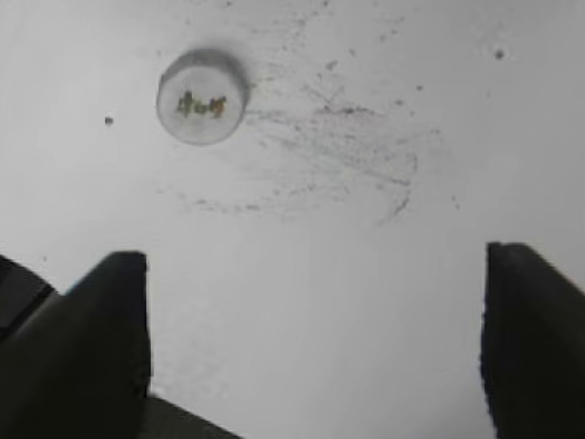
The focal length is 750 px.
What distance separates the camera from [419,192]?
0.908ft

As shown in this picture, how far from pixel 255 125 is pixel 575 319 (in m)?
0.18

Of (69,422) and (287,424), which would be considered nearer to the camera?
(69,422)

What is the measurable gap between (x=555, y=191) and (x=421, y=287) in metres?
0.06

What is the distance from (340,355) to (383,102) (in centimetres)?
10.8

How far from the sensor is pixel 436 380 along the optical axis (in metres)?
0.32

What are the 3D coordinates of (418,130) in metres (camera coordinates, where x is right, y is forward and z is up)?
(0.045, 0.265, 0.032)

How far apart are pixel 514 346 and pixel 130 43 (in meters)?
0.18

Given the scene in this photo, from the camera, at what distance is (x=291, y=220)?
0.28m

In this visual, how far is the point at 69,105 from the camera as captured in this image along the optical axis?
254 millimetres

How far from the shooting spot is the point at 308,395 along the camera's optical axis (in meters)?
0.32

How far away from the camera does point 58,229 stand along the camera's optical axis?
0.28m

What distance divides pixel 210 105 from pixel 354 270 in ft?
0.29

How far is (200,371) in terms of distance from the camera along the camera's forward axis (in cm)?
30.8

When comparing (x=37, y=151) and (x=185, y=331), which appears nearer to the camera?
(x=37, y=151)

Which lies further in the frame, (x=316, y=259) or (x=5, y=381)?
(x=316, y=259)

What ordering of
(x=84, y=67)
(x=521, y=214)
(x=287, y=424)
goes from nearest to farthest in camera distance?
(x=84, y=67), (x=521, y=214), (x=287, y=424)

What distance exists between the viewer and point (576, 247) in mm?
291

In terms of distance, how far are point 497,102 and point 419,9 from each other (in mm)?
45

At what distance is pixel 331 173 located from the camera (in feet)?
0.89

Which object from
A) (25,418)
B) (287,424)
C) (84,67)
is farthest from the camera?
(287,424)

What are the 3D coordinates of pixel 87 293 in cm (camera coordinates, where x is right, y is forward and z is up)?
(-2.7, 10.3, -1.0)

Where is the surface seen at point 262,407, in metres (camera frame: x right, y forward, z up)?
(-0.012, 0.318, -0.077)
